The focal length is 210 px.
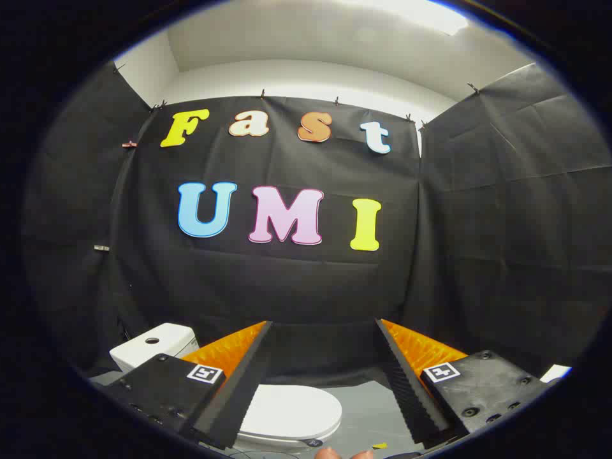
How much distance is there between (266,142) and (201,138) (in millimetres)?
418

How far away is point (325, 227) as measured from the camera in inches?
40.19

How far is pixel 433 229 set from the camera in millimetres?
954

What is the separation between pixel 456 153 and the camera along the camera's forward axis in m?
0.831

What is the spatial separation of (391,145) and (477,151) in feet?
1.875

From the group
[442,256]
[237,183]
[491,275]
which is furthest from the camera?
[237,183]

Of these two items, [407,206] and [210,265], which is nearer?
[210,265]

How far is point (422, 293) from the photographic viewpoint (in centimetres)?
92.2

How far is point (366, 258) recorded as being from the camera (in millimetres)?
1023

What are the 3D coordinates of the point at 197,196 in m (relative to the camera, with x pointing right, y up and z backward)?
(-0.559, 0.196, -0.965)

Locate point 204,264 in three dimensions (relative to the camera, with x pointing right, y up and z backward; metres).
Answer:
(-0.494, -0.185, -0.918)

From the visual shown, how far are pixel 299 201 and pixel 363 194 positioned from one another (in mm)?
345

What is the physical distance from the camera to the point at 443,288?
0.794 meters

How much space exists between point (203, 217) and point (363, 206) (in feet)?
2.697

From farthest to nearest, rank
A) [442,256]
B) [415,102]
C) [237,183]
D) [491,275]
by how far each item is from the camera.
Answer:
1. [415,102]
2. [237,183]
3. [442,256]
4. [491,275]

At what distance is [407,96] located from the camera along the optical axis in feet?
4.202

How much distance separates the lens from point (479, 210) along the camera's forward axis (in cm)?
67.4

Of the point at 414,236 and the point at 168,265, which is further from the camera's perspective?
the point at 414,236

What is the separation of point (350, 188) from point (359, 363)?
1152mm

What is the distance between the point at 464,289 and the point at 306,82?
177.8cm

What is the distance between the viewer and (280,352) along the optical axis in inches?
35.25

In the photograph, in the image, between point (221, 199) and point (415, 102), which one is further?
point (415, 102)

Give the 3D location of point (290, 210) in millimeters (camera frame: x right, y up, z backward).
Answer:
(-77, 105, -1013)
